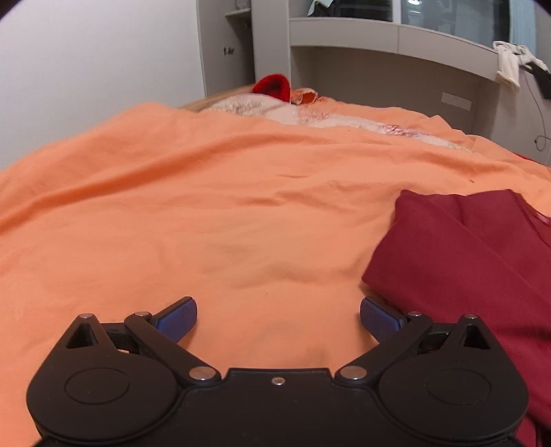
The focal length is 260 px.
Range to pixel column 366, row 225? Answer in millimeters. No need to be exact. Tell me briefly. I'd say 250 millimeters.
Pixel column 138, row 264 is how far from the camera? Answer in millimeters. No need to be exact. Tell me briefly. It's 188 millimeters away.
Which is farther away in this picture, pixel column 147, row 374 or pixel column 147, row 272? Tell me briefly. It's pixel column 147, row 272.
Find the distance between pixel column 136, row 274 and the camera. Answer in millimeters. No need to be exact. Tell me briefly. I'd estimate 178 millimeters.
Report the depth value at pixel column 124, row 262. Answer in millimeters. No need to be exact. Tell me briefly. 186 millimeters or so.
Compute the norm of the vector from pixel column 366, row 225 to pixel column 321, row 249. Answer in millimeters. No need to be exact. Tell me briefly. My estimate is 63 millimeters.
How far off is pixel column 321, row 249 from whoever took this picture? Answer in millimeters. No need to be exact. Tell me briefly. About 221 millimeters.
